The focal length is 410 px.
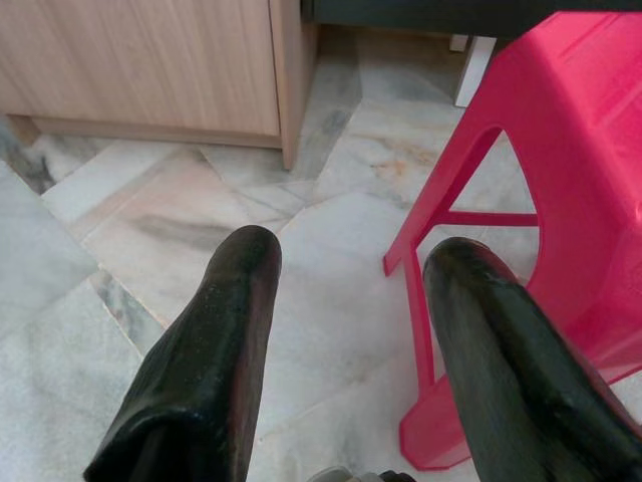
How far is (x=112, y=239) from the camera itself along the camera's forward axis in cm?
75.4

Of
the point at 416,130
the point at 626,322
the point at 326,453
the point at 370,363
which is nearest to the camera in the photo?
the point at 626,322

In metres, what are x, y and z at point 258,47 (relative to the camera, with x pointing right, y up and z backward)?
(-0.098, 0.289, -0.622)

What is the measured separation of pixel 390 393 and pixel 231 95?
1.807ft

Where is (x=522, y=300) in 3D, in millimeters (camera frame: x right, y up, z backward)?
(35, -11, -72)

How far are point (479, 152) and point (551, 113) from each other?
0.133 m

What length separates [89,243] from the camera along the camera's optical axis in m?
0.748

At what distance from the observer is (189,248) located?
74.3 cm

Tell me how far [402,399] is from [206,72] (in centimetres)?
59.9

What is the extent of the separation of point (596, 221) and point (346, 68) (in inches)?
36.73

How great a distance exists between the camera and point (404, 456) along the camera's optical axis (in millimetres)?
546

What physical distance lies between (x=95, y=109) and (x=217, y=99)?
250mm

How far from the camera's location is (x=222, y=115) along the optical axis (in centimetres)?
74.8

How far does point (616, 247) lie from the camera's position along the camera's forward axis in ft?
0.706

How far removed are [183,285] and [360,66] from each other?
0.723 meters

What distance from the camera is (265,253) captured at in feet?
0.298

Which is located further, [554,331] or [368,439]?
[368,439]

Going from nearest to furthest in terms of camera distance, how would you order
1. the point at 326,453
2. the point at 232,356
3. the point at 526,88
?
the point at 232,356, the point at 526,88, the point at 326,453

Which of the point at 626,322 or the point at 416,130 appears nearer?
the point at 626,322

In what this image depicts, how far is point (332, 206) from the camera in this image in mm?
801

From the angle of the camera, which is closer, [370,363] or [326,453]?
[326,453]

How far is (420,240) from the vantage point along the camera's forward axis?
57.9 cm

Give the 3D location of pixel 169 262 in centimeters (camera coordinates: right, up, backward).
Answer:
(-27.4, -4.5, -72.6)
